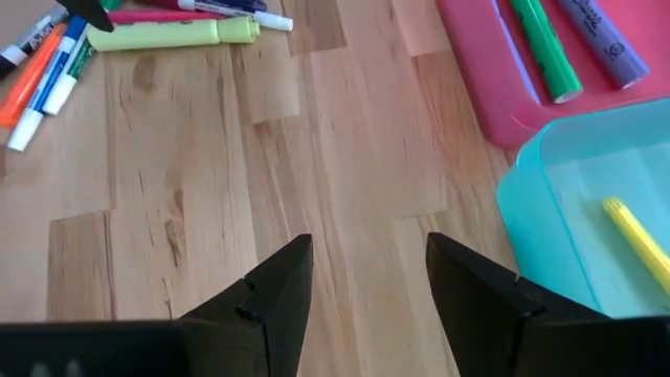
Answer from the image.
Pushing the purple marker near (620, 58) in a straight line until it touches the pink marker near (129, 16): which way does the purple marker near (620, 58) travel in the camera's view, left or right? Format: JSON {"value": "left"}
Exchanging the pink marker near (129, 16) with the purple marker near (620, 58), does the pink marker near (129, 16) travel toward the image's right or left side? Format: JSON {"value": "right"}
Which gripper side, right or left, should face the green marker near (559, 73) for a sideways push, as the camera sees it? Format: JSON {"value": "right"}
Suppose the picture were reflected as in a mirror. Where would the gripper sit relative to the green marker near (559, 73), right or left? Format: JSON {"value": "right"}
